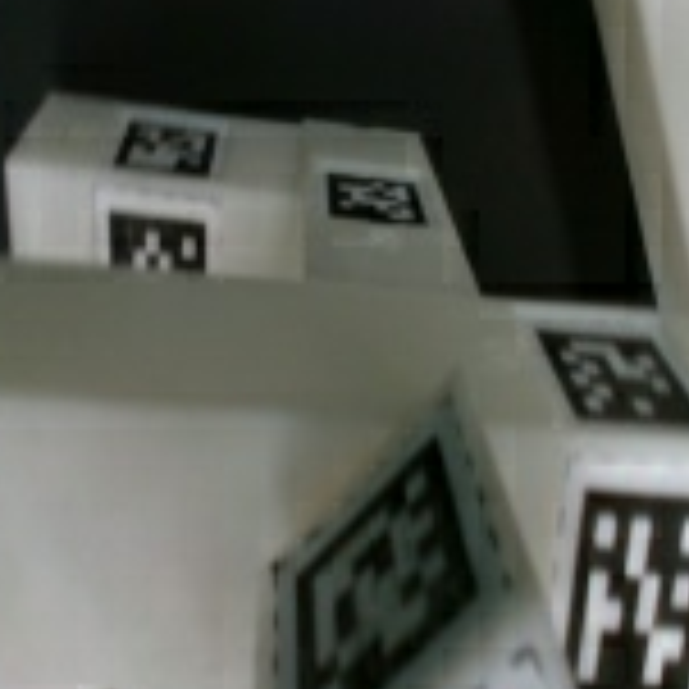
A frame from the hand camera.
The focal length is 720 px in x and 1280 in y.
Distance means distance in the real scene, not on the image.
The distance of point (481, 673) from point (93, 435) is about 0.053 m.
Between point (586, 485) and point (481, 673), the more distant from the lens is point (586, 485).
Subtracting the depth of point (540, 609) from that of point (161, 381) gives 0.033 m.
Point (504, 563) is at a depth of 0.066 m.
The distance between the lens and point (93, 435) is 0.091 m.
The depth of point (595, 650) is 0.102 m.
The Euclidean distance from point (504, 563) to point (595, 650) measures 0.043 m.
